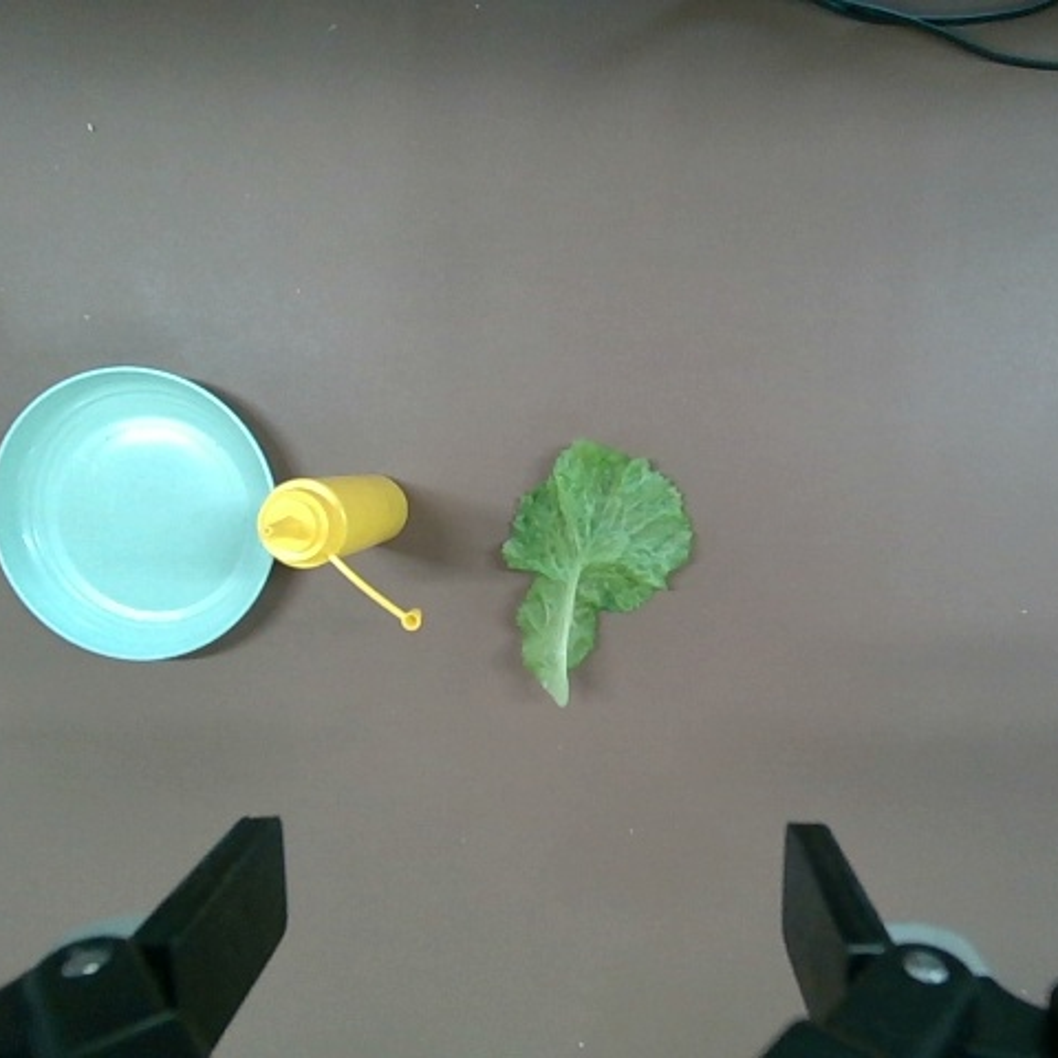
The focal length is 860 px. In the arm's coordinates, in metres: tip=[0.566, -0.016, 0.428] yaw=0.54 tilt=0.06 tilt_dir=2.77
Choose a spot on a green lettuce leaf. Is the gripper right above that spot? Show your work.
Green lettuce leaf: pixel (600, 534)
Going straight down, the gripper lands at: (597, 576)
Gap right in the picture ≈ 0.002 m
Gap up in the picture ≈ 0.029 m
Picture right, in the arm's axes = (cos(yaw), sin(yaw)) = (cos(0.54), sin(0.54)) = (0.858, 0.514)
Picture up, in the arm's axes = (-sin(yaw), cos(yaw)) = (-0.514, 0.858)
Move = gap right × picture right + gap up × picture up = 0.002 × (0.858, 0.514) + 0.029 × (-0.514, 0.858) = (-0.013, 0.026) m
Goal = tip + move = (0.566, -0.016) + (-0.013, 0.026) = (0.553, 0.010) m
Distance to move = √((-0.013)² + 0.026²) = 0.029 m
Lined up (within 0.02 m)? 0.029 ≥ 0.02, so no
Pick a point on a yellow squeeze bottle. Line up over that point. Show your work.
Yellow squeeze bottle: pixel (316, 519)
Going straight down, the gripper lands at: (597, 576)
Gap right in the picture ≈ -0.141 m
Gap up in the picture ≈ 0.048 m
Picture right, in the arm's axes = (cos(yaw), sin(yaw)) = (cos(0.54), sin(0.54)) = (0.858, 0.514)
Picture up, in the arm's axes = (-sin(yaw), cos(yaw)) = (-0.514, 0.858)
Move = gap right × picture right + gap up × picture up = -0.141 × (0.858, 0.514) + 0.048 × (-0.514, 0.858) = (-0.146, -0.031) m
Goal = tip + move = (0.566, -0.016) + (-0.146, -0.031) = (0.420, -0.047) m
Distance to move = √((-0.146)² + (-0.031)²) = 0.149 m
Lined up before moving (within 0.02 m)? 0.149 ≥ 0.02, so no
